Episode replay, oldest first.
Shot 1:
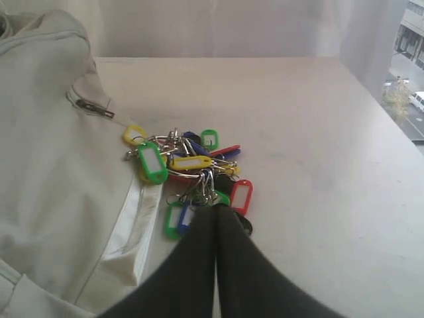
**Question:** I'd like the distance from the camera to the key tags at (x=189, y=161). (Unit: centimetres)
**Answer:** Approximately 36.9 cm.

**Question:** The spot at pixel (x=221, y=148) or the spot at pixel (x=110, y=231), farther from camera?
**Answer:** The spot at pixel (x=221, y=148) is further.

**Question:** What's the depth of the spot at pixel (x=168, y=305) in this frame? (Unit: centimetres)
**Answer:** Looks like 6.2 cm.

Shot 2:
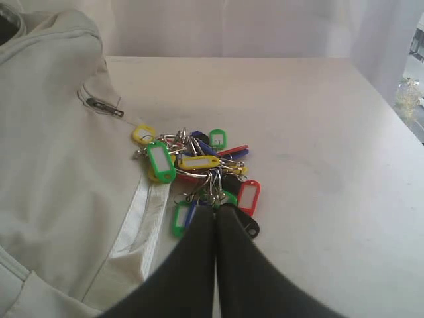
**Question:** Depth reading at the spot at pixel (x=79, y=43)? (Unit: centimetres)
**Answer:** About 27.3 cm.

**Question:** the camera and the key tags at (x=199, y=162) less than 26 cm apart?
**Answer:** no

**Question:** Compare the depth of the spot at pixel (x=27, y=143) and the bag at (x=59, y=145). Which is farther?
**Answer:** The bag at (x=59, y=145), it's more distant.

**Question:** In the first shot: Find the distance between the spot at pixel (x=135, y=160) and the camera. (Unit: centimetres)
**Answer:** It's about 33.8 cm away.

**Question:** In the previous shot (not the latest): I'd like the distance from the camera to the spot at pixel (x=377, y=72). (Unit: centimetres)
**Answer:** 76.0 cm.

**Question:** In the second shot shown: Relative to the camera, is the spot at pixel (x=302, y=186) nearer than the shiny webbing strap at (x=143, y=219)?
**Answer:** no

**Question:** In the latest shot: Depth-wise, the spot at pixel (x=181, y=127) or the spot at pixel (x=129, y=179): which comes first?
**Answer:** The spot at pixel (x=129, y=179), by the look of it.

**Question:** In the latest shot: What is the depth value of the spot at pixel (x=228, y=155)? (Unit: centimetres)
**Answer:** 40.1 cm from the camera.

